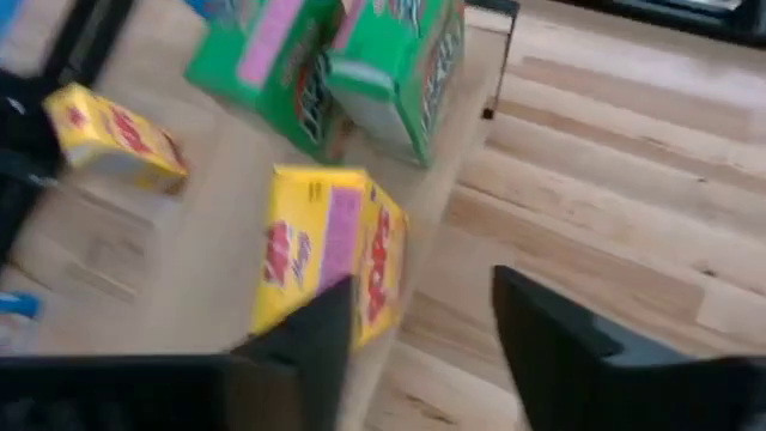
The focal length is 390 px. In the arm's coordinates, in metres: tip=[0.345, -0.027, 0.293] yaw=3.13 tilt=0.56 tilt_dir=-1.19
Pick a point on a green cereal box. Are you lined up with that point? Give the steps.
Green cereal box: at (397, 43)
Where the gripper would land: (470, 278)
Gap right in the image ≈ -0.015 m
Gap up in the image ≈ 0.094 m
Image right, in the arm's axes = (cos(yaw), sin(yaw)) = (cos(3.13), sin(3.13)) = (-1.000, 0.012)
Image up, in the arm's axes = (-sin(yaw), cos(yaw)) = (-0.012, -1.000)
Move = gap right × image right + gap up × image up = -0.015 × (-1.000, 0.012) + 0.094 × (-0.012, -1.000) = (0.014, -0.094) m
Target = tip + move = (0.345, -0.027) + (0.014, -0.094) = (0.359, -0.121) m
Distance to move = √(0.014² + (-0.094)²) = 0.095 m
Lined up (within 0.02 m)? 0.095 ≥ 0.02, so no
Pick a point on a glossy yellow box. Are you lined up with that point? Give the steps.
Glossy yellow box: at (115, 145)
Where the gripper would land: (470, 278)
Gap right in the image ≈ -0.333 m
Gap up in the image ≈ 0.129 m
Image right, in the arm's axes = (cos(yaw), sin(yaw)) = (cos(3.13), sin(3.13)) = (-1.000, 0.012)
Image up, in the arm's axes = (-sin(yaw), cos(yaw)) = (-0.012, -1.000)
Move = gap right × image right + gap up × image up = -0.333 × (-1.000, 0.012) + 0.129 × (-0.012, -1.000) = (0.331, -0.133) m
Target = tip + move = (0.345, -0.027) + (0.331, -0.133) = (0.676, -0.160) m
Distance to move = √(0.331² + (-0.133)²) = 0.357 m
Lined up (within 0.02 m)? 0.357 ≥ 0.02, so no
